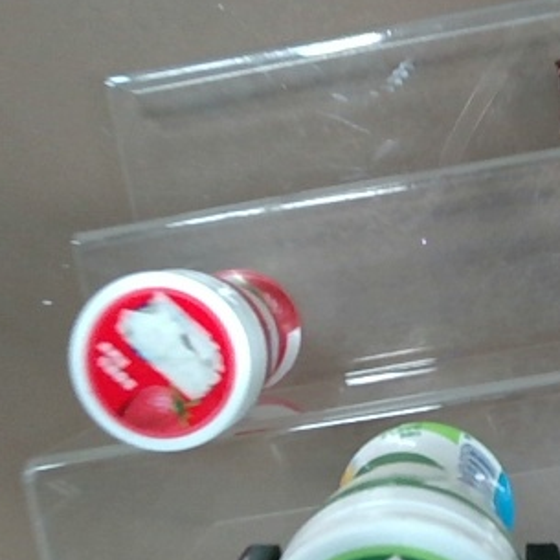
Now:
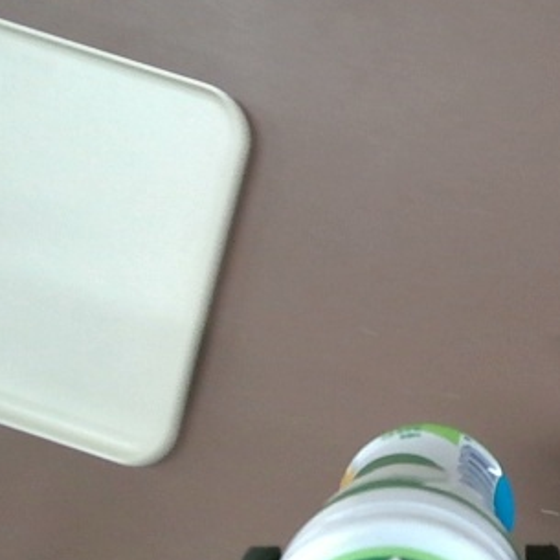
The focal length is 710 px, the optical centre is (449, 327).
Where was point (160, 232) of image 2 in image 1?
out of view
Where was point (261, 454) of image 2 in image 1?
out of view
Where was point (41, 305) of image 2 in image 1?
out of view
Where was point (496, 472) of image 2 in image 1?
moved
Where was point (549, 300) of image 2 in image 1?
[97, 26]
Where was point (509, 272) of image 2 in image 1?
out of view
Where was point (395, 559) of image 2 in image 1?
moved
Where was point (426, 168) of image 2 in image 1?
out of view
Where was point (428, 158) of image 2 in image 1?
out of view
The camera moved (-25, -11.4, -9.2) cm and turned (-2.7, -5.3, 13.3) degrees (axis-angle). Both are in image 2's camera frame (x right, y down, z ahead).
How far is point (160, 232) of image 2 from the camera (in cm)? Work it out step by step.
In image 1: out of view, so can't triangulate
Depth by eye ≈ 47.8 cm
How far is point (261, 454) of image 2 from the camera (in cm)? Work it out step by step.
In image 1: out of view, so can't triangulate
Depth by eye ≈ 49.9 cm
